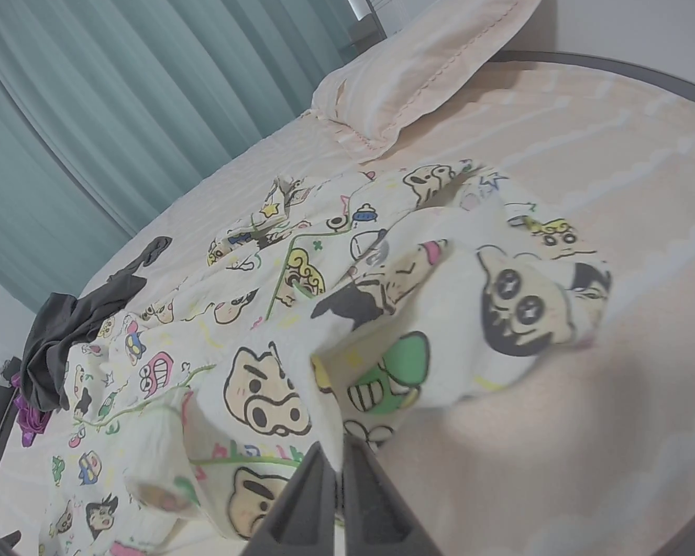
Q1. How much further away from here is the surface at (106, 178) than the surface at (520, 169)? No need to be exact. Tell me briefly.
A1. Estimated 962 millimetres.

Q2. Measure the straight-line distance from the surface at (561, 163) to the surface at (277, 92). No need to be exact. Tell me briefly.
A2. They're about 1418 millimetres apart.

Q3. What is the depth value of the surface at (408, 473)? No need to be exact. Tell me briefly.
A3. It's roughly 90 millimetres from the lens.

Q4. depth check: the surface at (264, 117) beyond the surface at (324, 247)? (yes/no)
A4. yes

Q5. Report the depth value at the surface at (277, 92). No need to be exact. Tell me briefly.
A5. It's roughly 1204 millimetres from the lens.

